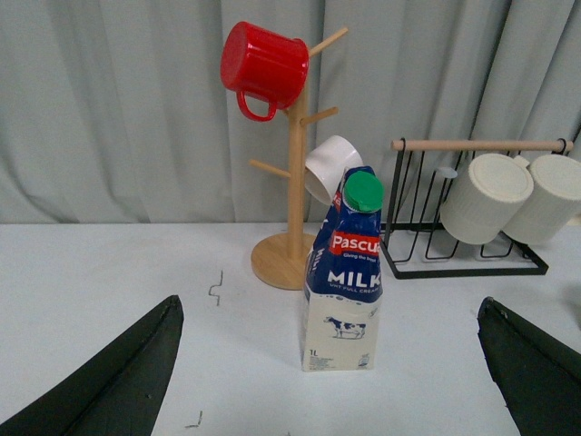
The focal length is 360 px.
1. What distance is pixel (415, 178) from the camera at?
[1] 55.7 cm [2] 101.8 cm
1
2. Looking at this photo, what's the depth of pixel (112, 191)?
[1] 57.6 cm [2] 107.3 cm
1
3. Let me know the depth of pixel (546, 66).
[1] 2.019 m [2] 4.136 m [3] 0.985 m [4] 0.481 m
4
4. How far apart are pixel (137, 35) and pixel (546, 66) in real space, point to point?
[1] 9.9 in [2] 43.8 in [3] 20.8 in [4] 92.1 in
3
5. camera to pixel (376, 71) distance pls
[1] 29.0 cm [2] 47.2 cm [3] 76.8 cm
2
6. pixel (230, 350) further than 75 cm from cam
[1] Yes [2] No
2
